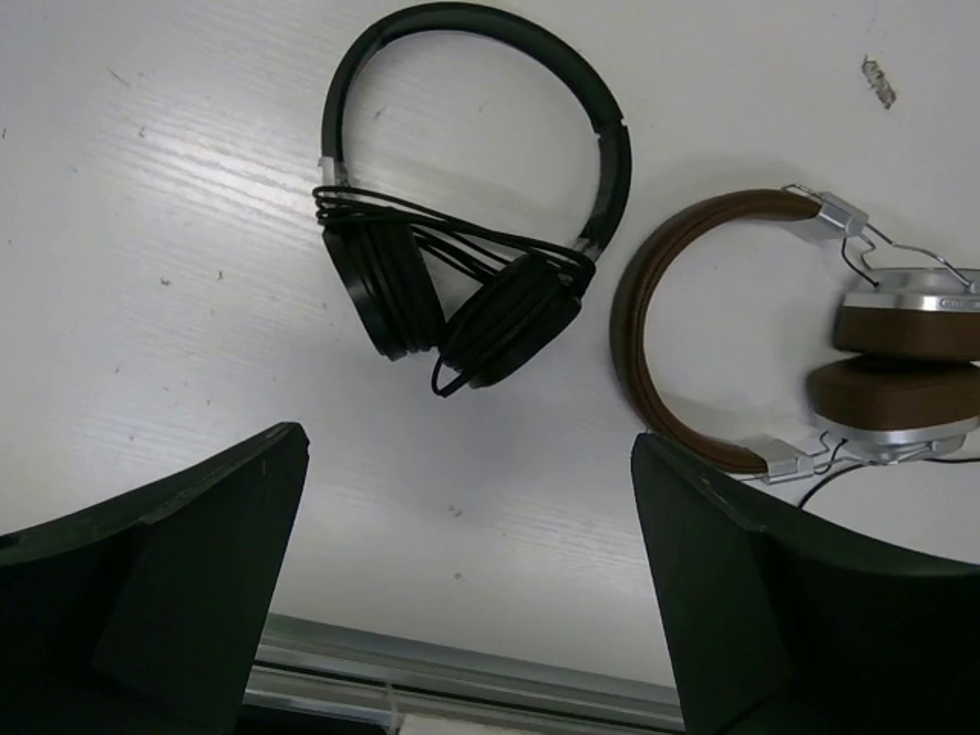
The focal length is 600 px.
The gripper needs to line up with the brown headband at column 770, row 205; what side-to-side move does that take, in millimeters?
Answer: From here, 146 mm right.
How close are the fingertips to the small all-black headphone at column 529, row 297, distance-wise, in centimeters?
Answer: 12.0 cm from the fingertips.
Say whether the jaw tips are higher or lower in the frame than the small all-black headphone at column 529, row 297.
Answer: In the frame, the jaw tips appear lower than the small all-black headphone at column 529, row 297.
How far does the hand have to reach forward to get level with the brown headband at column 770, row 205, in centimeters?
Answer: 17.5 cm along the approach axis.
